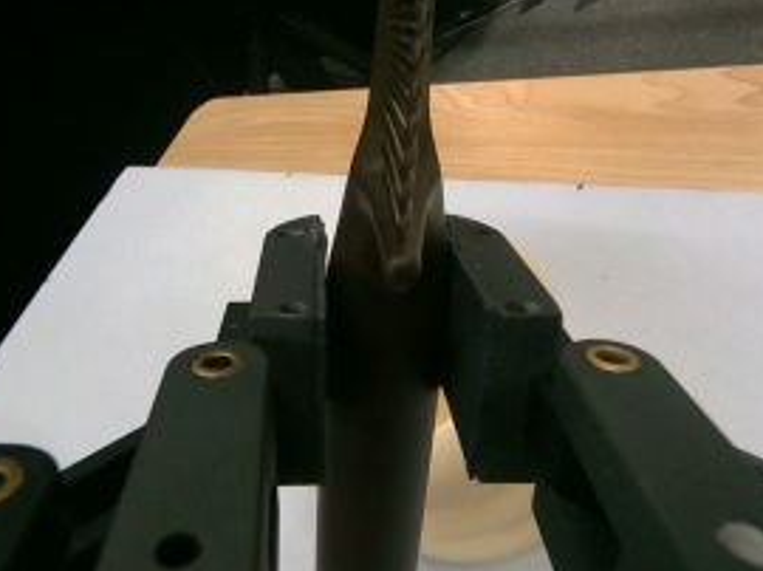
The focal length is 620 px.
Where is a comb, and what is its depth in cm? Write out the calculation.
Position in the image: (380, 422)
Edges: (328, 280), (439, 285)
Apparent span = √((439 − 328)² + (285 − 280)²) = 111 px
Actual span ≈ 1.6 cm
Distance from the camera = focal length × actual span / apparent span = 620 × 1.6 / 111 = 8.9 cm
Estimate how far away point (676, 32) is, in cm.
124.7
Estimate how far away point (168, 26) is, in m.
1.172
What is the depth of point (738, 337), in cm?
23.8
